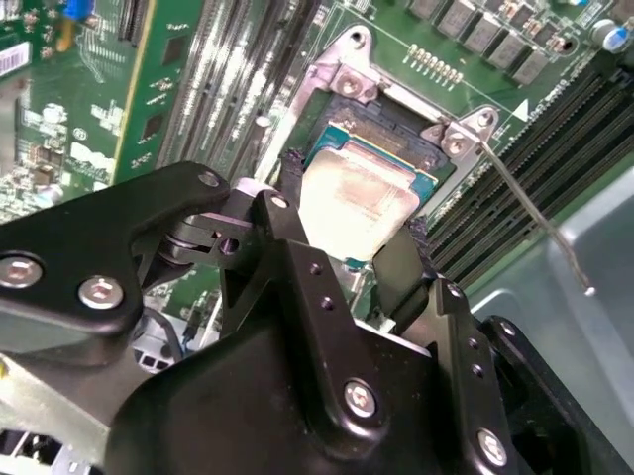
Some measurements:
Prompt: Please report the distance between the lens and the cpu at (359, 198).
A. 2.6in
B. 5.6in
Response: B

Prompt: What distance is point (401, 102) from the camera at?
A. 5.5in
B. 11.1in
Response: A

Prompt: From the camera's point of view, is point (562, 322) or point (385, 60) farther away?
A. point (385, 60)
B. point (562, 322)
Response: B

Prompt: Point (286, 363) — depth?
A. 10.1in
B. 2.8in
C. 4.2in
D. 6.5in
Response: B

